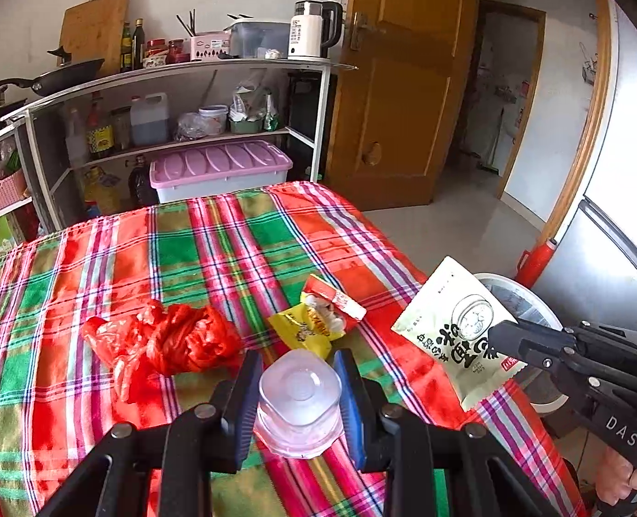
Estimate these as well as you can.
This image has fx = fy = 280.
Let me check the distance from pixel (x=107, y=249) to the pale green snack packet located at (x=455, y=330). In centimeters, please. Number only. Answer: 33.5
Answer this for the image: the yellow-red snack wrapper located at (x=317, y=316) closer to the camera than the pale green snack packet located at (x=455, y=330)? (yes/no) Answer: no
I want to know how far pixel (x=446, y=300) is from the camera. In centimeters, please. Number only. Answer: 14.9
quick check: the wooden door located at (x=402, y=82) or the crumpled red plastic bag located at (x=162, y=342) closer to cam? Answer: crumpled red plastic bag
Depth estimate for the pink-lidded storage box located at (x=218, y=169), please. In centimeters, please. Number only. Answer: 92.5
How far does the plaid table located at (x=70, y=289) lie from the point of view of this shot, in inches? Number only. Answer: 8.0
